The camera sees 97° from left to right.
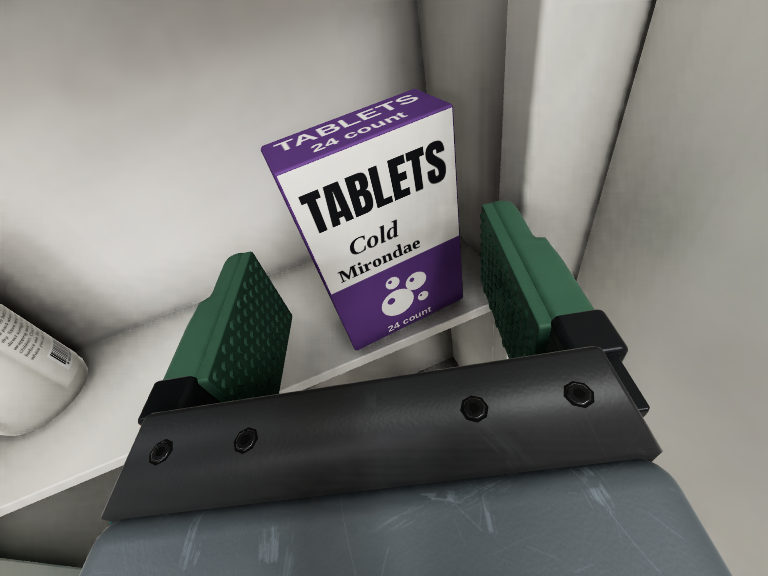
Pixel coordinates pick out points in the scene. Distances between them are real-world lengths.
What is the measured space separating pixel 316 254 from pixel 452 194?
0.060 metres

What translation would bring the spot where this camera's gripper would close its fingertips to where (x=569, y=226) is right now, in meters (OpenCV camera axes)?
(0.077, -0.016, 0.004)

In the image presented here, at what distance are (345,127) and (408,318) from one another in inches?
3.75

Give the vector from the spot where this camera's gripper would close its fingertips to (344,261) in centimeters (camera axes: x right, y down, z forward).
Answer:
(-1.2, -0.3, 0.5)

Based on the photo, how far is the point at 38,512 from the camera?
0.712 ft

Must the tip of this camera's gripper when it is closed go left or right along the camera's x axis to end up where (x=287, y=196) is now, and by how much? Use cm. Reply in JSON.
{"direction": "left", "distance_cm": 2.8}

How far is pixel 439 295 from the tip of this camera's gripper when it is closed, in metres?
0.056

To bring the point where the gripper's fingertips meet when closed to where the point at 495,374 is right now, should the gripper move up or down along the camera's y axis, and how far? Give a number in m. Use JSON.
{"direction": "down", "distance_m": 0.024}

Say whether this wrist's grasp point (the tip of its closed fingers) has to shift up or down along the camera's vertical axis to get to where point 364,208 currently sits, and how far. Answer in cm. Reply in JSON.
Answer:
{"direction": "up", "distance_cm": 2.1}

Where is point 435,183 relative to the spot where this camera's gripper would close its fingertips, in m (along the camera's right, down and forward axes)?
(0.024, -0.032, 0.000)

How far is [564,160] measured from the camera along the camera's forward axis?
0.370ft

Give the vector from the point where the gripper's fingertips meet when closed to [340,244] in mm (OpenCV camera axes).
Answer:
(-13, -9, 0)

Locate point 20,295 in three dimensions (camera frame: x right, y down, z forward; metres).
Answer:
(-0.202, 0.004, 0.189)

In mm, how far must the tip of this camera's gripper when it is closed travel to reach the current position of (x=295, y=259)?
117

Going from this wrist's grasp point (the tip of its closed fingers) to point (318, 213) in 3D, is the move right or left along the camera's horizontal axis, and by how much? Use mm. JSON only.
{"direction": "left", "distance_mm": 19}

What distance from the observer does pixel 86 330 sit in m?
0.216

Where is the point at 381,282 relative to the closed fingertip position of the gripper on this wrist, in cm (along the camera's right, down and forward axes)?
(0.3, 0.6, 2.1)

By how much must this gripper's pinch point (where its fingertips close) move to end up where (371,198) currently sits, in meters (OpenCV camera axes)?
(-0.001, -0.025, -0.007)

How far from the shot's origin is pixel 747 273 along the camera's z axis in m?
0.098

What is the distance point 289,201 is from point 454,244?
0.256 ft
